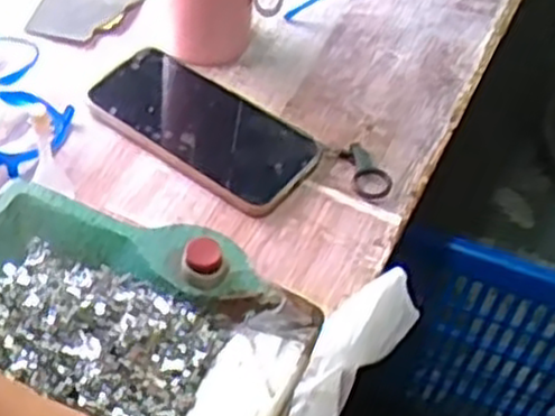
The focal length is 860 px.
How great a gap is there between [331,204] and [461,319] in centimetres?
56.5

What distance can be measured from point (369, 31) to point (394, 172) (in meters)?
0.147

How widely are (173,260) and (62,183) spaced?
0.392ft

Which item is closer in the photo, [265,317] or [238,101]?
[265,317]

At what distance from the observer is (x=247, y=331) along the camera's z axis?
42.6 cm

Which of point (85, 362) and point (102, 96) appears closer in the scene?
point (85, 362)

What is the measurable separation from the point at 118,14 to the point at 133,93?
9.7 centimetres

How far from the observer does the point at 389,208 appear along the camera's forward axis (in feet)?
1.888

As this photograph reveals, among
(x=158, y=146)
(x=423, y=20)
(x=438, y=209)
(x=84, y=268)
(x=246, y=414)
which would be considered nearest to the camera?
(x=246, y=414)

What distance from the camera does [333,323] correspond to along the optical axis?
505 millimetres

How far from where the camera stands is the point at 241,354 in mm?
416

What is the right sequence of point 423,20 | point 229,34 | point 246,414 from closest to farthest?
point 246,414, point 229,34, point 423,20

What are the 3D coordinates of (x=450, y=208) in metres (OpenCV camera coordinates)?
(0.316, 0.001, 1.659)

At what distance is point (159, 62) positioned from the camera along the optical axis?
0.636 meters

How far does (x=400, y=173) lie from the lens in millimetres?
599

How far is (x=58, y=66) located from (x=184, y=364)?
29.4 cm

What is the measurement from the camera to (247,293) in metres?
0.434

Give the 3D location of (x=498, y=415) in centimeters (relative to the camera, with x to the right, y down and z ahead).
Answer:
(28.6, 27.3, 117.7)

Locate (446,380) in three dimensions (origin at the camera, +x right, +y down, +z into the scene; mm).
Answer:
(234, 243, 1248)

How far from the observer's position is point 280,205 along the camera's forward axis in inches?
22.43

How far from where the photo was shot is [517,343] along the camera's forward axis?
1074 mm

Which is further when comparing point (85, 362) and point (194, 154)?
point (194, 154)

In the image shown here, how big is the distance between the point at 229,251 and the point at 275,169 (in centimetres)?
14.9
